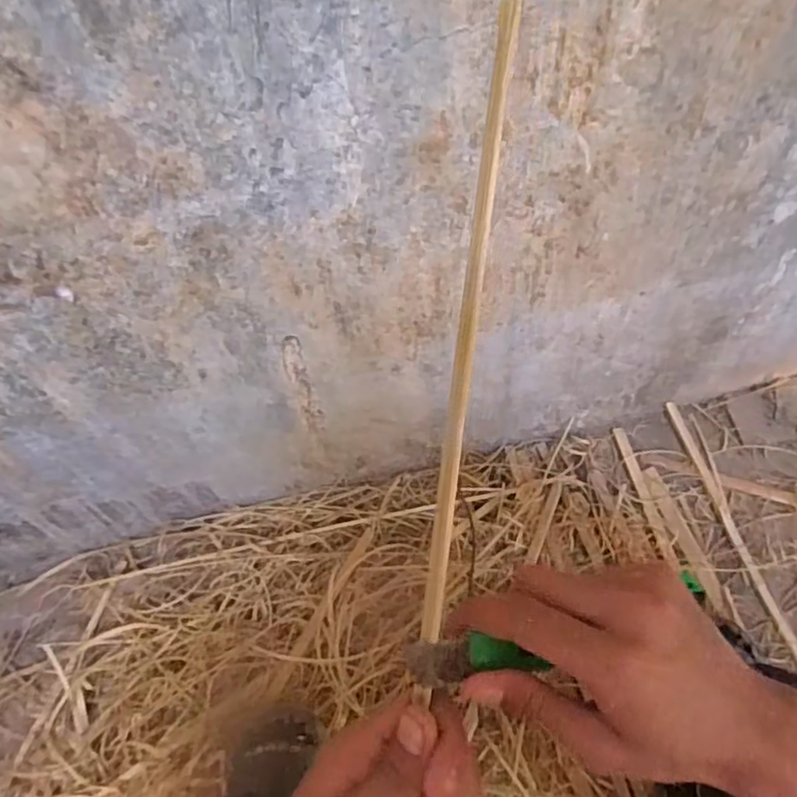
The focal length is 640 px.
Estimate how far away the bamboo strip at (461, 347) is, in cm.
28.0
